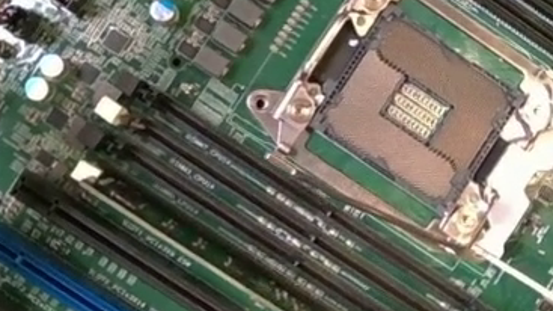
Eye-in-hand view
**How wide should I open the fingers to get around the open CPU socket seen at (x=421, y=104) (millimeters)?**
87

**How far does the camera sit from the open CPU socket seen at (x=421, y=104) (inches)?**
8.3

